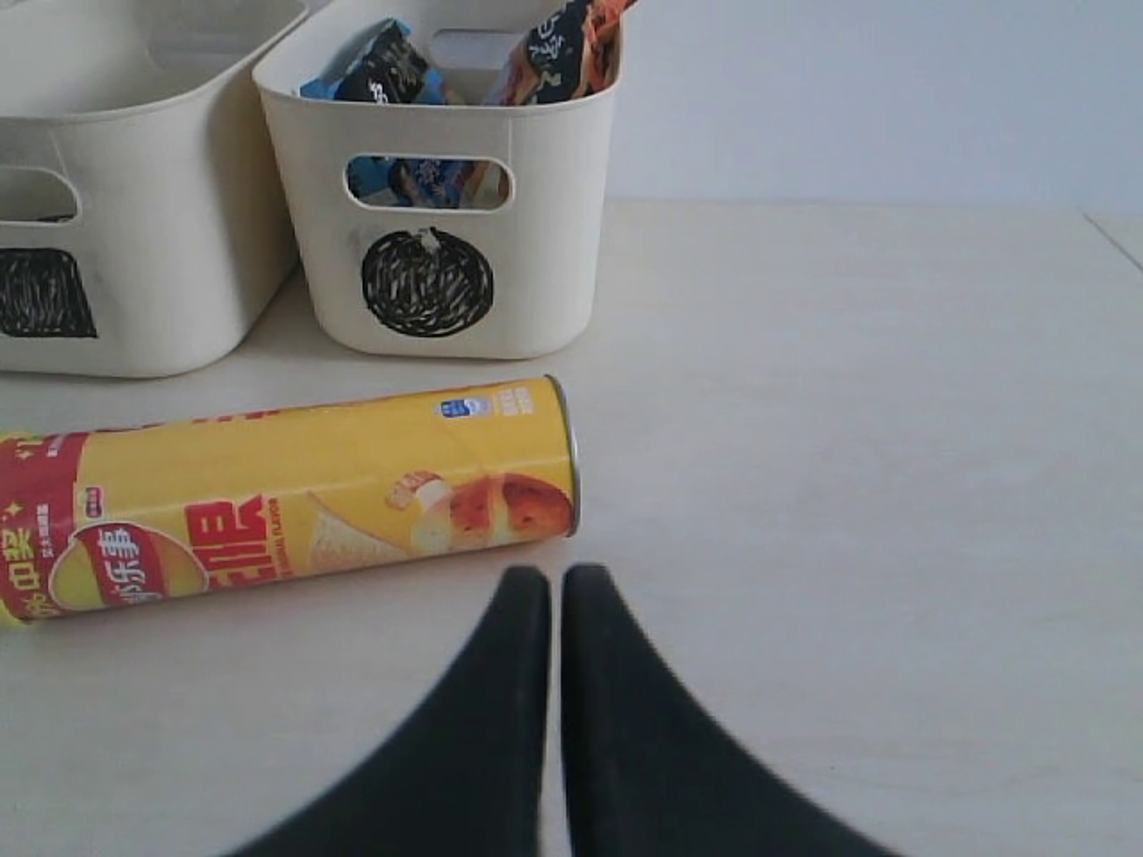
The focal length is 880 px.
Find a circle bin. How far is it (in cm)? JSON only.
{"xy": [525, 254], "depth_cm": 43.7}
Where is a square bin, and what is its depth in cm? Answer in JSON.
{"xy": [149, 245], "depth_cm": 41.6}
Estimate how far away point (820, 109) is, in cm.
61.9
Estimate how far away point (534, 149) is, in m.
0.401
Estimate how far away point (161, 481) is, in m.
0.312
